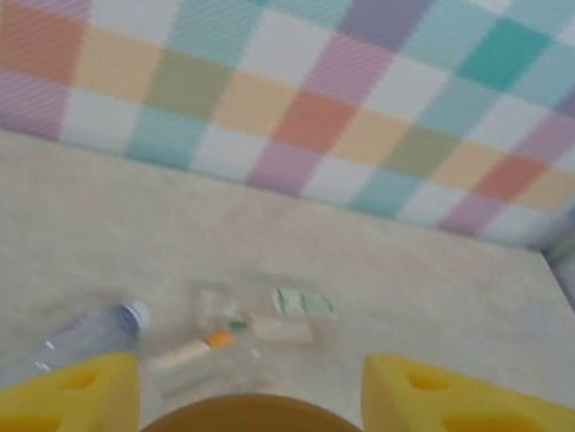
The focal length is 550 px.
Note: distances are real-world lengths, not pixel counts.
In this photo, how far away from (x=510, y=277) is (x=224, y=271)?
51.5cm

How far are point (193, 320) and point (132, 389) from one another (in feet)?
1.71

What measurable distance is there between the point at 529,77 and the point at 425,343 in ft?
1.22

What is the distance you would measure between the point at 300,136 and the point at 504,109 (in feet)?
0.92

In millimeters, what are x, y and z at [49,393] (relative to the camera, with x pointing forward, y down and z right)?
(75, 25, -33)

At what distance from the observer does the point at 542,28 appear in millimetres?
660

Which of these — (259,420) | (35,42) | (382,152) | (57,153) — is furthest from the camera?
(382,152)

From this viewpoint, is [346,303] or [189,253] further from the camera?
[346,303]

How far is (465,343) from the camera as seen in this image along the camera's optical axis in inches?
30.43

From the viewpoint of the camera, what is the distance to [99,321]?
1.613 feet

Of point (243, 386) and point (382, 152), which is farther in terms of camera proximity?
point (382, 152)

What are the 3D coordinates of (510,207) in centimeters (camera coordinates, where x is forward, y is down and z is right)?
(92.8, -1.5, 36.6)

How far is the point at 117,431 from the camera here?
7.7cm

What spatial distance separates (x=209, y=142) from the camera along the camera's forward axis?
716 mm

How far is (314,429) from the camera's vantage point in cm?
7.0

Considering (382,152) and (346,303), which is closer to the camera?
(346,303)

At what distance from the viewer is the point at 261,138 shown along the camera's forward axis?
2.382ft

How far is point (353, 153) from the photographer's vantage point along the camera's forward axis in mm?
774

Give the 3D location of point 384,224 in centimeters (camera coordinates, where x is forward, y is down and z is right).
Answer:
(86.0, 1.1, 14.8)

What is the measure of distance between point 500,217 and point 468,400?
0.93 m

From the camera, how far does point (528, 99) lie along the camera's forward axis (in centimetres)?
74.8

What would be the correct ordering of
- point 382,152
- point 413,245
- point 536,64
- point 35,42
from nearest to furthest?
1. point 35,42
2. point 536,64
3. point 382,152
4. point 413,245

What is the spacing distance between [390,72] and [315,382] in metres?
0.38
